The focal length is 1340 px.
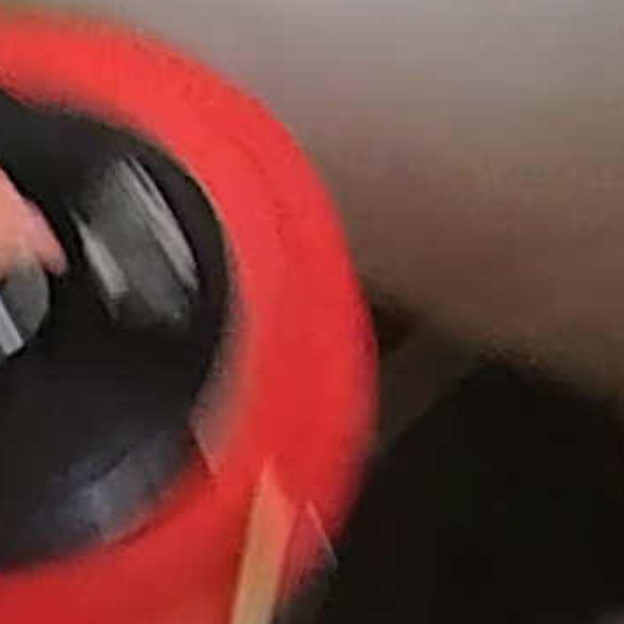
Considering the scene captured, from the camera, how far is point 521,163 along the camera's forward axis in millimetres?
901

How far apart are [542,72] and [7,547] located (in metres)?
0.427

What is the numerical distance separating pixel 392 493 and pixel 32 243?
41.3 cm

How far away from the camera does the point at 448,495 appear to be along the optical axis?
961mm

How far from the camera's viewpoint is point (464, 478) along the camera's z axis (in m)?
0.966

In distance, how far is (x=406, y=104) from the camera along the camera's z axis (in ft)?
2.978

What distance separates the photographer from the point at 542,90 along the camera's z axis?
84.1 centimetres

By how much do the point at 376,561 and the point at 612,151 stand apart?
13.08 inches

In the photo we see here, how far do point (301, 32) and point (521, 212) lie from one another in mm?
193

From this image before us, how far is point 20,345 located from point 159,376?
6.9cm

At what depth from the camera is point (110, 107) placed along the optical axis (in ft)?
2.504

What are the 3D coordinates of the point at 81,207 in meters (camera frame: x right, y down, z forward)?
(-0.120, -0.054, 0.693)

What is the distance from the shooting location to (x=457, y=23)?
828 mm

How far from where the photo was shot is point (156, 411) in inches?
25.43

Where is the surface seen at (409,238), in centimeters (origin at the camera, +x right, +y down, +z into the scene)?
(7.1, -5.3, 99.0)

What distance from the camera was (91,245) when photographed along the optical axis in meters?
0.664

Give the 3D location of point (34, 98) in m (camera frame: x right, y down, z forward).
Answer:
(-0.159, -0.122, 0.762)
